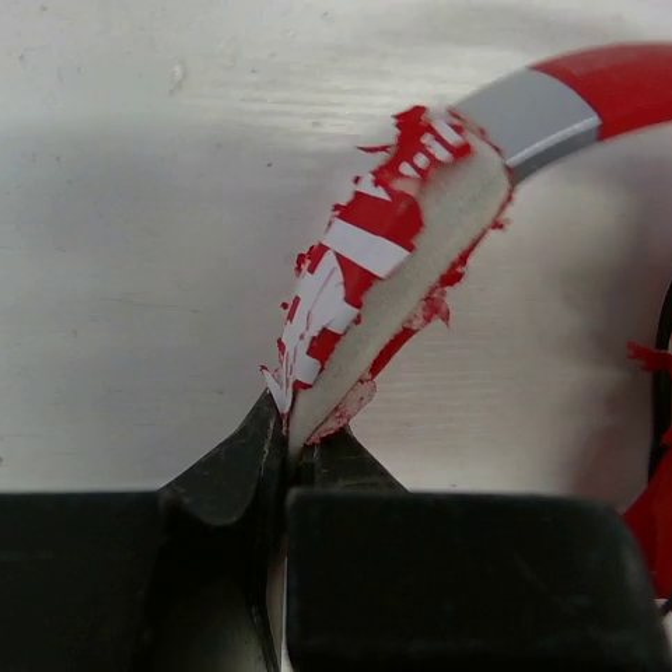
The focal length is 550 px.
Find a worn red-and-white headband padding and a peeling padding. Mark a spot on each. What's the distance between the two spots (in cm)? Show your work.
Worn red-and-white headband padding: at (395, 245), depth ≈ 8.5 cm
Peeling padding: at (438, 192), depth ≈ 8.3 cm
Difference across the image ≈ 1.0 cm
Depth difference = 8.5 - 8.3 = 0.2 cm
Distance = √(difference across the image² + depth difference²) = √(1.0² + 0.2²) = 1.0 cm
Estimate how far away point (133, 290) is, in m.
0.15
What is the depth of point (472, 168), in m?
0.08
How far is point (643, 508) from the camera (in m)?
0.16
